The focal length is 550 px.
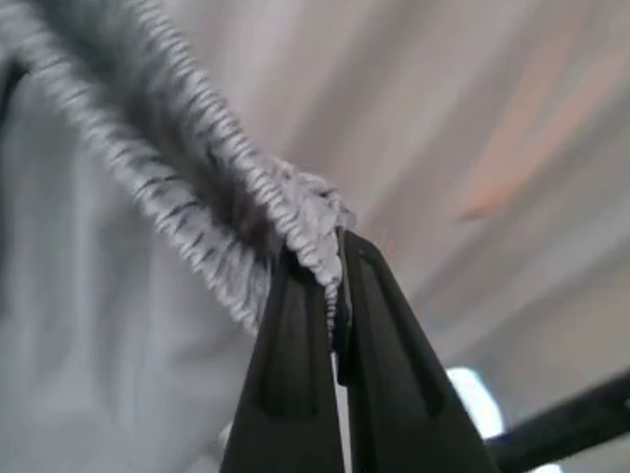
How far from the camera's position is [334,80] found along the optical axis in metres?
1.165

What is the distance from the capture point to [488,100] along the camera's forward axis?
1.020 m

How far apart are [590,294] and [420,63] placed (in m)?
0.541

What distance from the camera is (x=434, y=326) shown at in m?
1.260

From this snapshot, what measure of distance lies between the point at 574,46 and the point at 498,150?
0.690 ft

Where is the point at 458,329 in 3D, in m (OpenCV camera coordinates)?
(0.322, 0.212, 1.245)

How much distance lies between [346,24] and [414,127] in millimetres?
243

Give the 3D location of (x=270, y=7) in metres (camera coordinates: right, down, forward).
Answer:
(-0.098, -0.487, 1.178)

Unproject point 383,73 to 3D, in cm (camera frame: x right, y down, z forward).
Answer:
(13.5, -32.4, 111.4)

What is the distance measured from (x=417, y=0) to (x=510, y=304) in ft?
2.040

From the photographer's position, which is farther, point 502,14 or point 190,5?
point 190,5

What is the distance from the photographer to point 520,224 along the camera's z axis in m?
1.068

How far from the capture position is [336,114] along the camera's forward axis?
1.208 m

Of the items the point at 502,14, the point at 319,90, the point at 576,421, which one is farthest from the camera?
the point at 319,90

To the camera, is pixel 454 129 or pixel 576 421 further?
pixel 454 129

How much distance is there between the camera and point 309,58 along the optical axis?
1178 mm

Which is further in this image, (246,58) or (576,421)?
(246,58)

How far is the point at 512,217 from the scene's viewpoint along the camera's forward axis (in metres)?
1.073

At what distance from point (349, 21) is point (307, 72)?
5.89 inches

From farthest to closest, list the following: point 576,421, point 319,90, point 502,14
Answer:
1. point 319,90
2. point 502,14
3. point 576,421

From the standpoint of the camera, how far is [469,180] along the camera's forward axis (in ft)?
3.586

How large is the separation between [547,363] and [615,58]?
24.00 inches

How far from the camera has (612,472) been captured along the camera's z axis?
1167mm
